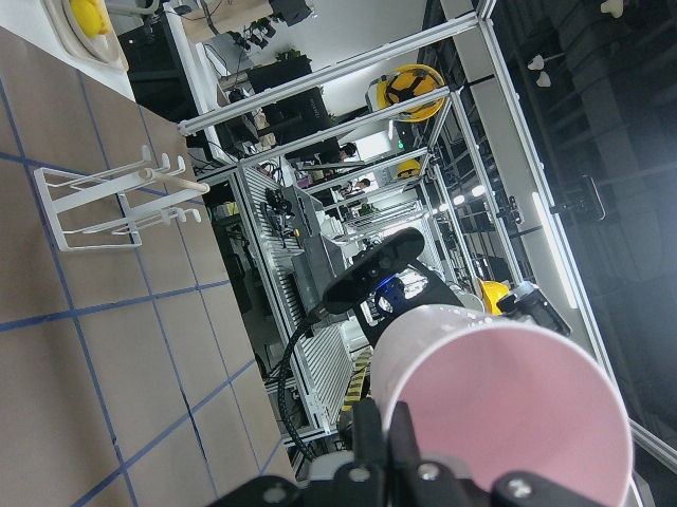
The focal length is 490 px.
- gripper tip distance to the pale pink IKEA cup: 6.9 cm.
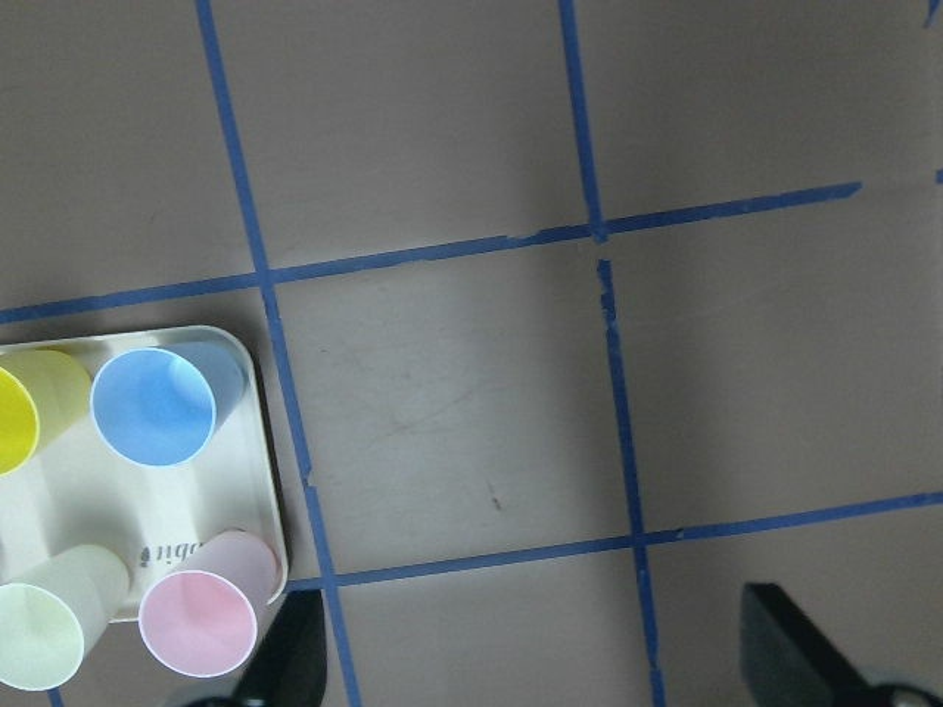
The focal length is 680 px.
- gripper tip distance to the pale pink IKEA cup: 42.1 cm.
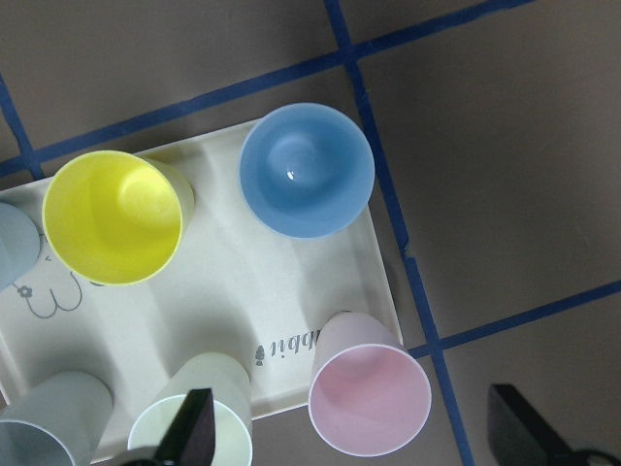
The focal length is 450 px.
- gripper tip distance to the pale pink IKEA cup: 18.9 cm.
